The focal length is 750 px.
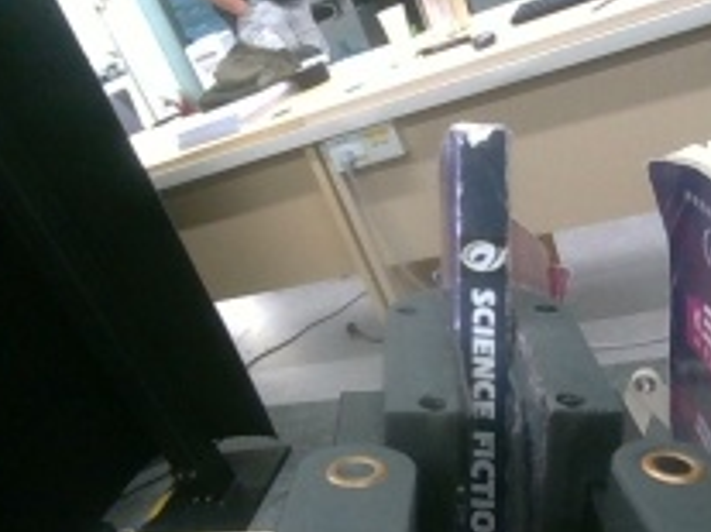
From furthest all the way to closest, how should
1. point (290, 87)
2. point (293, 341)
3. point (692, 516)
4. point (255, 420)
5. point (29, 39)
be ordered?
1. point (293, 341)
2. point (290, 87)
3. point (255, 420)
4. point (29, 39)
5. point (692, 516)

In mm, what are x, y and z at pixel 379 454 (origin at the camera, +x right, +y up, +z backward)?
(2, -19, -73)

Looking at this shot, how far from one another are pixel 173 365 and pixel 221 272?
366 mm

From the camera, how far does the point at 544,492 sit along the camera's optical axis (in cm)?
7.6

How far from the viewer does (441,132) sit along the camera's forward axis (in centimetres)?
157.6

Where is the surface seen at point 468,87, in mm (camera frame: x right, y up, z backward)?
(228, 355, -1496)

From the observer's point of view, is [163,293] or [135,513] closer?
[163,293]

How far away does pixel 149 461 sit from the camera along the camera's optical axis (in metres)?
1.843

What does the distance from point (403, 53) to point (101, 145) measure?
75.8 centimetres

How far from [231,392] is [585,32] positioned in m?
1.048

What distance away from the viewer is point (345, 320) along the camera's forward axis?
2357 mm

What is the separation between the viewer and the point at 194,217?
1.899m

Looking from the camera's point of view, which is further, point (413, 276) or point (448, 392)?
point (413, 276)

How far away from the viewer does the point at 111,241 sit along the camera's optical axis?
153.9cm

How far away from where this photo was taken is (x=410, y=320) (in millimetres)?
99

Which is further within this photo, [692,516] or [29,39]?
[29,39]

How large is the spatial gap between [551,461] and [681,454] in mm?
13

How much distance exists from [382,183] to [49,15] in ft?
2.391

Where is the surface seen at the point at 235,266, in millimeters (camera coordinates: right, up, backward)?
(-306, -2, -1949)

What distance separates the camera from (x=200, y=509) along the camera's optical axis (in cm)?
172.6

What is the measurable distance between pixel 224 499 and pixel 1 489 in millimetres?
474

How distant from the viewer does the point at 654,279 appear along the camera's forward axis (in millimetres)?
1897

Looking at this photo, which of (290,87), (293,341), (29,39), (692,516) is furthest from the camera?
(293,341)
